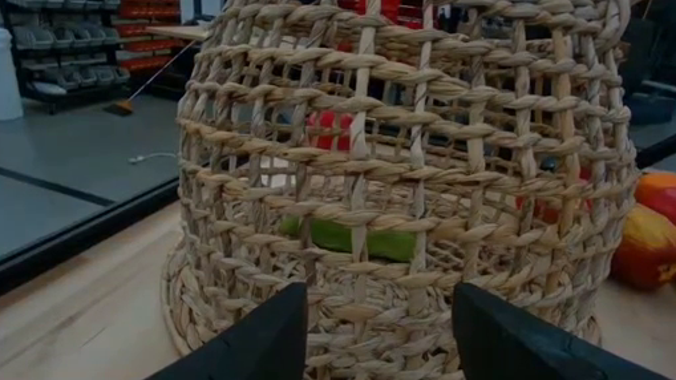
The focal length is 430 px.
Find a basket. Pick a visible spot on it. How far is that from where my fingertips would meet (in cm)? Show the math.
Where the fingertips would meet: at (387, 305), depth ≈ 11.0 cm
Basket: at (478, 166), depth ≈ 19.3 cm
Forward = object depth - fingertip depth = 19.3 - 11.0 = 8.3 cm
Right of the fingertips ≈ 4.9 cm
Down from the fingertips ≈ -4.7 cm
Distance = √(forward² + right² + down²) = √(8.3² + 4.9² + (-4.7)²) = 10.7 cm
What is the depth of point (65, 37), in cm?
363.5
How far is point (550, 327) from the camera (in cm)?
7.9
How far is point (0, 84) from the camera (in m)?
3.20
